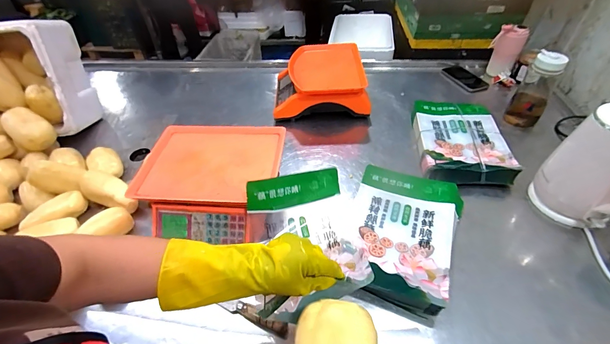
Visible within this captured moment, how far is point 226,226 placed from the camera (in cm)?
61.2

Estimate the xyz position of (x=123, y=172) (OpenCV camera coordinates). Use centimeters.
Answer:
(-48.6, 0.2, 80.4)

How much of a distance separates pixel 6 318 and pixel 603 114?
0.856 m

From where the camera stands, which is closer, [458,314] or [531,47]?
[458,314]

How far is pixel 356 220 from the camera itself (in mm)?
647

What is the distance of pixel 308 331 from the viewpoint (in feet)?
1.164

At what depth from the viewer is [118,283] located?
1.122 ft

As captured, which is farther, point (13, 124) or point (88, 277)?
point (13, 124)

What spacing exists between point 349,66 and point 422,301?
66.6cm

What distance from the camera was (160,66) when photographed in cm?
127.9

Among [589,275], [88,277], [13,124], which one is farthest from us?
[13,124]

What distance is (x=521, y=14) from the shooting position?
1.226 metres

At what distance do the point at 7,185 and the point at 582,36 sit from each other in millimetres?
1637

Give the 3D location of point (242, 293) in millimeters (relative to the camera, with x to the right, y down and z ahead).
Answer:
(-80, 155, 389)

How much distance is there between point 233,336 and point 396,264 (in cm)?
34.0

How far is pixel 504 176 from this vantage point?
28.82 inches

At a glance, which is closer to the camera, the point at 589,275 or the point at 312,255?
the point at 312,255

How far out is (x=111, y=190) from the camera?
2.307 feet

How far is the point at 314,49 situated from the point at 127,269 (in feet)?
3.049

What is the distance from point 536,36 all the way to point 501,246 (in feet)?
2.959

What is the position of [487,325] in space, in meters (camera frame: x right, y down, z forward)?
(0.314, 0.264, 0.539)

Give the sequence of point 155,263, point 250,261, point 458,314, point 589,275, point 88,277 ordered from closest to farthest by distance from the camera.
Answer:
point 88,277 < point 155,263 < point 250,261 < point 458,314 < point 589,275

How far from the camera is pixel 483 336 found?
0.526 meters
